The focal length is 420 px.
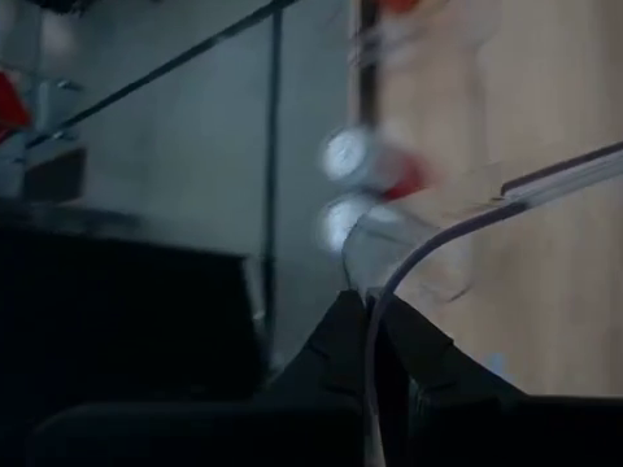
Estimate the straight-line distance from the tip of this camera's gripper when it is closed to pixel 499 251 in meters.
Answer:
0.371

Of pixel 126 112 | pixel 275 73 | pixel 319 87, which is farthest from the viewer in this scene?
pixel 126 112

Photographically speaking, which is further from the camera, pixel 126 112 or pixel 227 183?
pixel 126 112

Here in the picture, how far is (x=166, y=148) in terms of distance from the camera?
248.1 centimetres

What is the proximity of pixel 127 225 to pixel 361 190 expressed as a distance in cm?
254.2

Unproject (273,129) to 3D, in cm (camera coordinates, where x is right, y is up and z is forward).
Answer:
(-17.2, 47.1, 190.6)

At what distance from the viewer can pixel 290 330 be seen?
169.7 centimetres

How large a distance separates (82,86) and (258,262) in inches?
102.01

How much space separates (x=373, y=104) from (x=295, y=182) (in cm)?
123.5

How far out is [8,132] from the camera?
3103mm

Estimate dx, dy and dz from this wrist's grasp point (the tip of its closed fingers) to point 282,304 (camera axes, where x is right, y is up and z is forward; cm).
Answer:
(-13.2, -27.3, 163.1)

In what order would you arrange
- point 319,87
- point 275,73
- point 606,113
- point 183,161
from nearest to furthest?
point 606,113 < point 319,87 < point 275,73 < point 183,161

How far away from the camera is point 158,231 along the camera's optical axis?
7.949ft

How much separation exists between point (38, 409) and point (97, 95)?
2718 mm

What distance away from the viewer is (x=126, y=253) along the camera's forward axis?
56.63 inches

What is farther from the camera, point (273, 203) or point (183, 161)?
point (183, 161)

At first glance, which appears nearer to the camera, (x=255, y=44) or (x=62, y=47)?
(x=255, y=44)

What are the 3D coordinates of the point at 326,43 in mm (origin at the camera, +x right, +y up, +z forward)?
(63, 795, 1760)

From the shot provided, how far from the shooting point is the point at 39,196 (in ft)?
12.155

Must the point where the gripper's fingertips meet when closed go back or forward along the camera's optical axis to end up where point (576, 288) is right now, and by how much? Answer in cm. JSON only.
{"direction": "forward", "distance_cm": 27.4}

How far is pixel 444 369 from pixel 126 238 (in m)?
2.798

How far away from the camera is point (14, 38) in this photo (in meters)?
4.281

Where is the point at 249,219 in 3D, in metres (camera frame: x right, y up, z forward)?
(-0.282, 0.062, 1.938)

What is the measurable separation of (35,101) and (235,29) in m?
2.295

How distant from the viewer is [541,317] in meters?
0.399

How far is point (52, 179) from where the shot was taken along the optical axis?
356.2cm

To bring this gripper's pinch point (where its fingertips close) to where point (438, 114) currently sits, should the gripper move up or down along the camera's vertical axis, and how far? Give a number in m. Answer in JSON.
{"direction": "up", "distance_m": 0.161}
